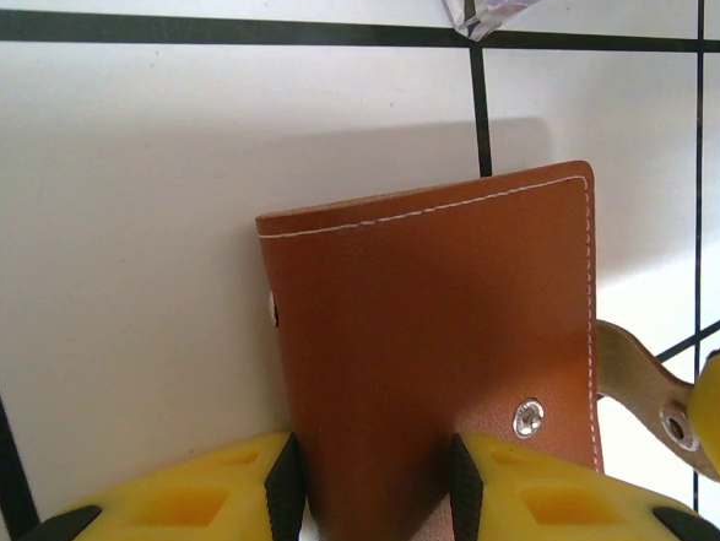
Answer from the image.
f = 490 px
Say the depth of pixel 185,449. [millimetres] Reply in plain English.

Along the camera's viewing axis, pixel 185,449 is 83 mm out.

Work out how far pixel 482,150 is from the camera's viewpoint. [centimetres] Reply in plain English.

The distance from the camera to pixel 482,150 is 11.1 cm.

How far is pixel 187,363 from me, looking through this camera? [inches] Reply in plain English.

The estimated depth of pixel 187,363 from the camera is 3.2 in.

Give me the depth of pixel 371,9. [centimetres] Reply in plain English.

The estimated depth of pixel 371,9 from the camera is 9.3 cm.

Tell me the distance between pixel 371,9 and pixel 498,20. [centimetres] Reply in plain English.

The distance separating pixel 371,9 and pixel 498,20 is roughly 3.2 cm.

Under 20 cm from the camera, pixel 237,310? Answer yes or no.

Yes

